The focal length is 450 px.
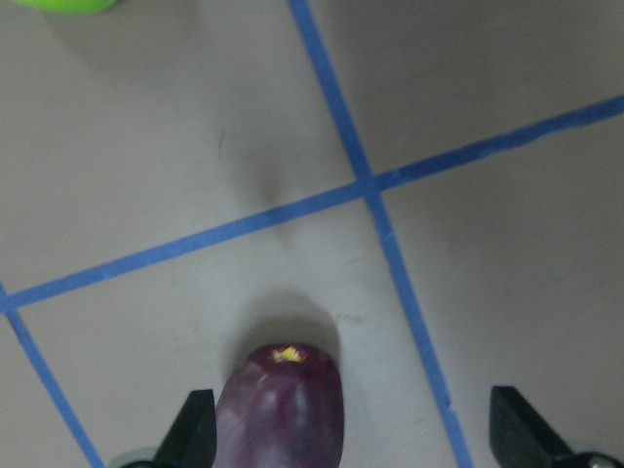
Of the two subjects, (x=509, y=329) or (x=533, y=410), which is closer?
(x=533, y=410)

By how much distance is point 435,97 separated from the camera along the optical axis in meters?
0.243

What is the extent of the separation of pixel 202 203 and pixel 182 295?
0.059 meters

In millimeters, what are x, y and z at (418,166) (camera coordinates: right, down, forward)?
(58, -39, 252)

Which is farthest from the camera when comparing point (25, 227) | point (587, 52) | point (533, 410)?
point (25, 227)

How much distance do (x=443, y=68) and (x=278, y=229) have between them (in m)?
0.125

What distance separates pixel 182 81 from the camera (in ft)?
0.804

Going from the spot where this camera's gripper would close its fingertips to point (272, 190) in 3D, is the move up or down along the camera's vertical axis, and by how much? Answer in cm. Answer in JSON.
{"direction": "up", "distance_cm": 8.3}

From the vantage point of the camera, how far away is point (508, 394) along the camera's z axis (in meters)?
0.135

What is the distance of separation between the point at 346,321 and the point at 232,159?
11.8 cm

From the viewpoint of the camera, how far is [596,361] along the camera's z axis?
278 millimetres

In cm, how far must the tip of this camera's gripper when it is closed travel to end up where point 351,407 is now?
14.1

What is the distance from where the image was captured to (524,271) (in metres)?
0.265

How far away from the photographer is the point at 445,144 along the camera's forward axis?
24.9 cm

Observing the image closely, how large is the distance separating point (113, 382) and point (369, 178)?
0.207 m

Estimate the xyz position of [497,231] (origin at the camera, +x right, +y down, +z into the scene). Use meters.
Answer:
(0.105, -0.002, 0.260)

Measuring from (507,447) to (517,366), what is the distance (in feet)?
0.540

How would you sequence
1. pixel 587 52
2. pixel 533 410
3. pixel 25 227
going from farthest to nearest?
pixel 25 227
pixel 587 52
pixel 533 410

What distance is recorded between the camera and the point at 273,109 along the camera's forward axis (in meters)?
0.247

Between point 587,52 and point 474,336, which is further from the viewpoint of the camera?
point 474,336

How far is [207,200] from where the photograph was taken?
260 millimetres

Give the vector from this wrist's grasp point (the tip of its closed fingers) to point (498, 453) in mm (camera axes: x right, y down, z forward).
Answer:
(44, 10, -21)

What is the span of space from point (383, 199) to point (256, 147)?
0.077 m

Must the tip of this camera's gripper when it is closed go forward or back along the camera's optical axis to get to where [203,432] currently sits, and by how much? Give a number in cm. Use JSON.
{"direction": "back", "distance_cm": 2.8}

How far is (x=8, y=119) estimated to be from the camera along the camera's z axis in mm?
252

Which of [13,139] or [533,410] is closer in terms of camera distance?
[533,410]

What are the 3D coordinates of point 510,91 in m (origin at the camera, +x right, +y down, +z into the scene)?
(0.105, -0.077, 0.241)
